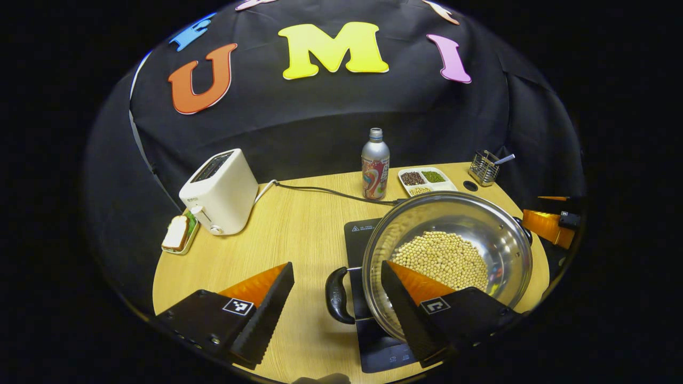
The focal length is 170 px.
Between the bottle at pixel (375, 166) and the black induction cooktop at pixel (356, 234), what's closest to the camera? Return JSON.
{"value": "black induction cooktop"}

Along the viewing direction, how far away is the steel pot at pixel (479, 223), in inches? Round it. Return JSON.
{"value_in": 8}

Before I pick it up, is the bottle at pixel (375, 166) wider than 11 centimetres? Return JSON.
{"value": false}

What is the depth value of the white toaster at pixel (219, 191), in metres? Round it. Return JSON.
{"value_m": 0.29}

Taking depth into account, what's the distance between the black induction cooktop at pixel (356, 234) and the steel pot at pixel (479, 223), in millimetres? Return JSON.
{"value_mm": 223}

